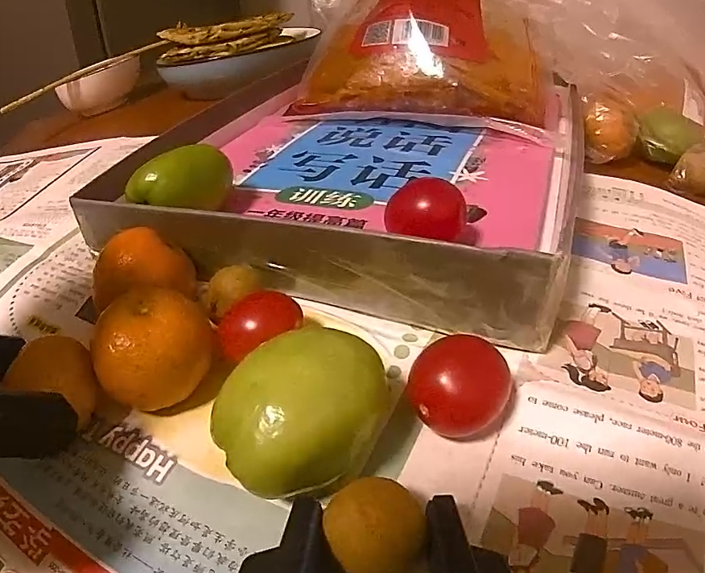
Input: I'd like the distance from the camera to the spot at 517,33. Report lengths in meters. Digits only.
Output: 0.331
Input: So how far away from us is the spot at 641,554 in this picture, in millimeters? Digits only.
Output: 103
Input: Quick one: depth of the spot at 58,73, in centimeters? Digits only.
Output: 85.9
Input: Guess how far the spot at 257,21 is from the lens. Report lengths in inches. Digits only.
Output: 19.1
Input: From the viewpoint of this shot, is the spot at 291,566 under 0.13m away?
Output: yes
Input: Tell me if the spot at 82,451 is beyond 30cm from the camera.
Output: no
